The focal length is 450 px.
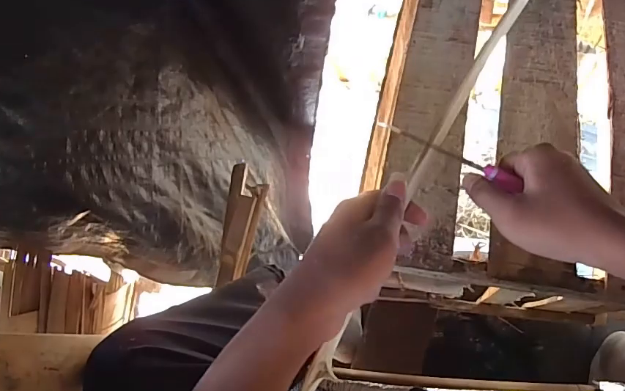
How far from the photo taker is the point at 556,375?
641mm

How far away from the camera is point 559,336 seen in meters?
0.664

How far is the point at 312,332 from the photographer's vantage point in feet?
0.936

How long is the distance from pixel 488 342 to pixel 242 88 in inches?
25.77

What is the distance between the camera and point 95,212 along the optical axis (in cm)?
50.8

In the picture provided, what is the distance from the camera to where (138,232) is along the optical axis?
0.570 meters

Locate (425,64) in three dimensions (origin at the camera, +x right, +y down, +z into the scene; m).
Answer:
(0.118, -0.147, 0.475)

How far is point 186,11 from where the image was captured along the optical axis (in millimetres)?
759

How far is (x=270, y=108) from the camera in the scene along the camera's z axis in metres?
0.881

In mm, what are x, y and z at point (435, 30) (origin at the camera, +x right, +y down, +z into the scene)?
(132, -195, 486)

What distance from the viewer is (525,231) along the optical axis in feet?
0.870

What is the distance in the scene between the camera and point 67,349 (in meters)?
0.374

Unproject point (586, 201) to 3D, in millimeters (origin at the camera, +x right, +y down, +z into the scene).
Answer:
(172, 0, 249)
